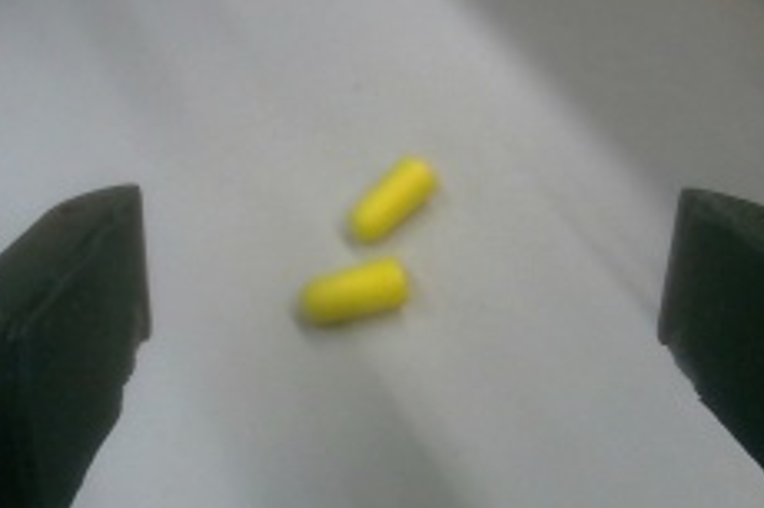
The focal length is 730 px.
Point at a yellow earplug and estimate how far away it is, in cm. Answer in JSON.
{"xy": [403, 187], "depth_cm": 18.2}
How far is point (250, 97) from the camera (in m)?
0.21
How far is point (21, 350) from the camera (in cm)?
6.2
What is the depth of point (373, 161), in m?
0.20
